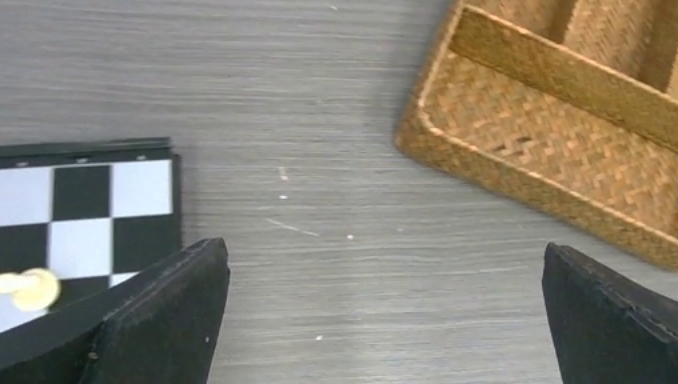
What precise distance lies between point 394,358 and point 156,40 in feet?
0.95

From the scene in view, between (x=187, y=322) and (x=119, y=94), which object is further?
(x=119, y=94)

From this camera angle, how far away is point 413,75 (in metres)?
0.45

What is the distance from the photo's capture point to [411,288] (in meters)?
0.41

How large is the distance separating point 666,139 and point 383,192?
0.23 meters

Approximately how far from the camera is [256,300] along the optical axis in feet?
1.31

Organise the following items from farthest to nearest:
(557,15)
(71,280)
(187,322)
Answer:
(557,15) > (71,280) > (187,322)

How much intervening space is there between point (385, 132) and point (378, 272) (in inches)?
4.19

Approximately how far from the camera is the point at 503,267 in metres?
0.42

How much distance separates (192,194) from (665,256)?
13.43 inches

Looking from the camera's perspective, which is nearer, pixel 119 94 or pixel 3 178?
pixel 3 178

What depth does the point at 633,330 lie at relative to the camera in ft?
0.29

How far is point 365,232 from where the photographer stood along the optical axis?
1.368ft

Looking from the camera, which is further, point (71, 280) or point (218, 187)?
point (218, 187)

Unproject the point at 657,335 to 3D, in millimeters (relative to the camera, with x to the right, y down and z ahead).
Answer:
(47, 21, 82)

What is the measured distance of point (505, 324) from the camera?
40.7 cm

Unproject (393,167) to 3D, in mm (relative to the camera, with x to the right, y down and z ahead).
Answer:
(41, -19, 431)

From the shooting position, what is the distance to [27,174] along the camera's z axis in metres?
0.38

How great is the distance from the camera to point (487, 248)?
42.0 cm

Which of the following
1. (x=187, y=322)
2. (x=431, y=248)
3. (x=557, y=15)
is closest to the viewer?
(x=187, y=322)

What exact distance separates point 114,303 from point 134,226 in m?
0.28

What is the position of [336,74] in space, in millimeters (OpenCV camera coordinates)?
(0, -92, 448)

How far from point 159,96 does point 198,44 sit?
0.165ft
